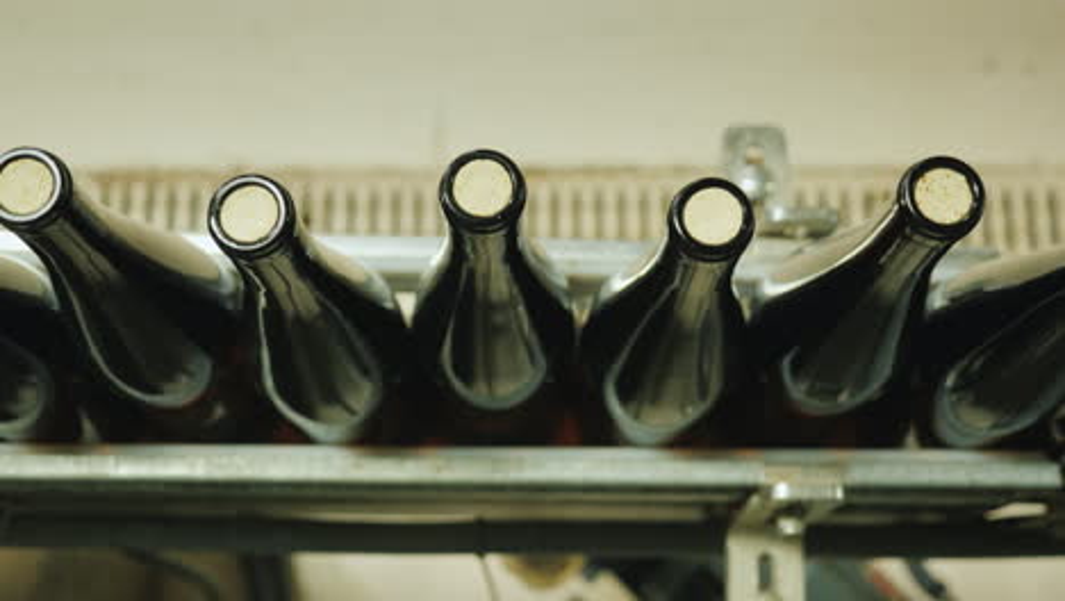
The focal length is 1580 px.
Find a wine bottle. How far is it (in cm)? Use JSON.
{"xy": [492, 313], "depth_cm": 65.8}
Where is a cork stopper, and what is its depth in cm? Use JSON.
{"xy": [249, 215], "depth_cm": 57.0}
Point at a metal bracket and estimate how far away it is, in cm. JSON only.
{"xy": [772, 183], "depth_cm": 78.1}
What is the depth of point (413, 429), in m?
0.736
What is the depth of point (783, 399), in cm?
71.5
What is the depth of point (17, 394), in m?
0.679
